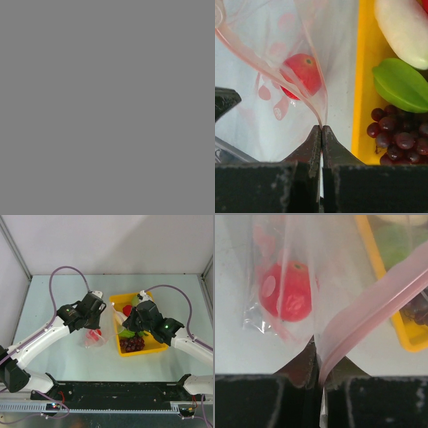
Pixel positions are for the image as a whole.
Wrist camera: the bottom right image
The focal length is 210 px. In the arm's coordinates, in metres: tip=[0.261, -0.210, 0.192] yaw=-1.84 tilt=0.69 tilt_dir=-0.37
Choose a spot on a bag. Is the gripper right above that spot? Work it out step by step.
Bag: at (330, 247)
Spot straight below the gripper: (313, 304)
Gap right in the picture ≈ 0.026 m
Gap up in the picture ≈ 0.082 m
Picture right, in the arm's axes = (cos(yaw), sin(yaw)) = (cos(-1.84), sin(-1.84)) = (-0.266, -0.964)
Picture up, in the arm's axes = (-sin(yaw), cos(yaw)) = (0.964, -0.266)
Move = gap right · picture right + gap up · picture up = 0.026 · (-0.266, -0.964) + 0.082 · (0.964, -0.266) = (0.072, -0.047) m
Goal = tip + move = (0.261, -0.210) + (0.072, -0.047) = (0.333, -0.257) m
Distance to move = √(0.072² + (-0.047)²) = 0.086 m
Lined up (within 0.02 m)? 0.086 ≥ 0.02, so no
